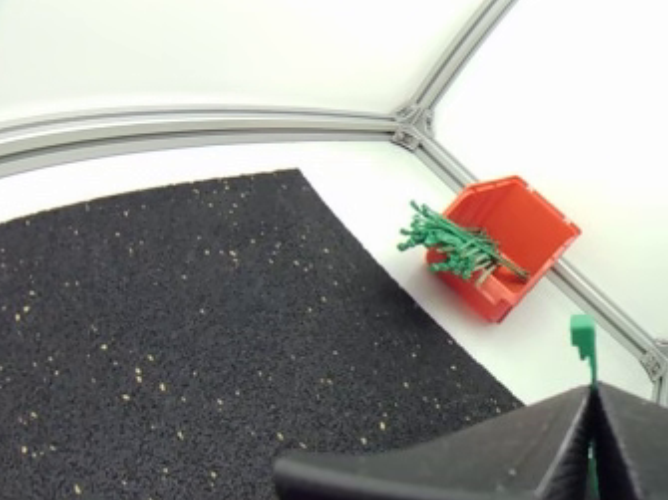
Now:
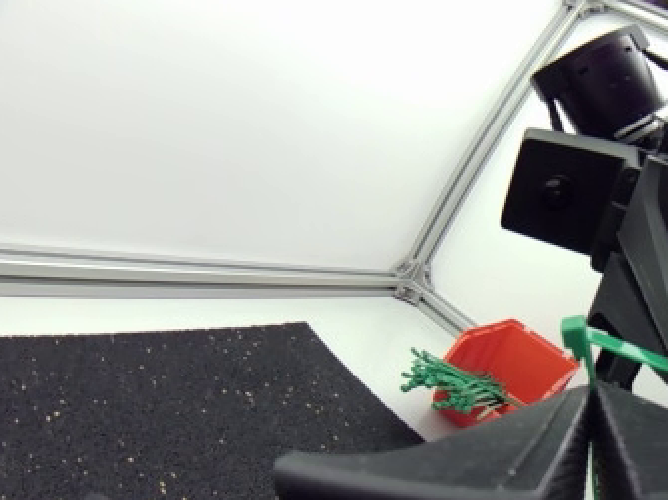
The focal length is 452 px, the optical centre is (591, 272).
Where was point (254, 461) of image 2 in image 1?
[236, 331]
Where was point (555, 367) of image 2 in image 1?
[554, 230]
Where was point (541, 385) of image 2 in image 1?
[538, 248]
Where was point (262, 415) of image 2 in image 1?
[246, 276]
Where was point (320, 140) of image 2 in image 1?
out of view
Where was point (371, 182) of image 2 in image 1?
[382, 21]
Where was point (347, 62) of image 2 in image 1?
out of view
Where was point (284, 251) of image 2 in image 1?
[280, 93]
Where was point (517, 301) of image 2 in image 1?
[521, 158]
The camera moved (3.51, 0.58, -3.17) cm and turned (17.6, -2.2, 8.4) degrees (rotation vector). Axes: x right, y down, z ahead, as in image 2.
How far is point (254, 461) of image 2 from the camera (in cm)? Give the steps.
Match in image 1: (236, 331)
Lens distortion: too large to triangulate
Depth by eye ≈ 28.5 cm
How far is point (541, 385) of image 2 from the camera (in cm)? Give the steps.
Match in image 1: (538, 248)
Lens distortion: small
Corrected for the turn = (538, 248) rotated by (-17.6, 2.2, -8.4) degrees = (562, 396)
Parallax in x = 562 - 541 = 21 px
Pixels from centre = 562 - 591 = -29 px
Depth = (focal length · move right - pixels from centre · move ahead) / parallax = (452 · 3.51 - (-29) · (-3.17)) / 21 = (1586.52 - 91.93) / 21 = 1494.59 / 21 = 71.2 cm
